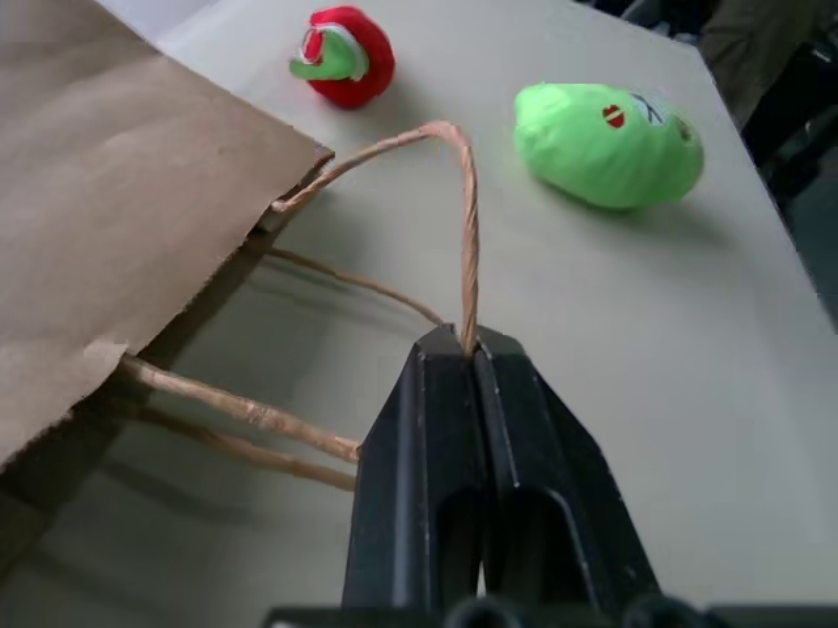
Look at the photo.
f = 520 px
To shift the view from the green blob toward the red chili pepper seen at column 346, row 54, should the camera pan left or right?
Left
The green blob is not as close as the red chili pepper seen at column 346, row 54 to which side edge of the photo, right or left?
Left
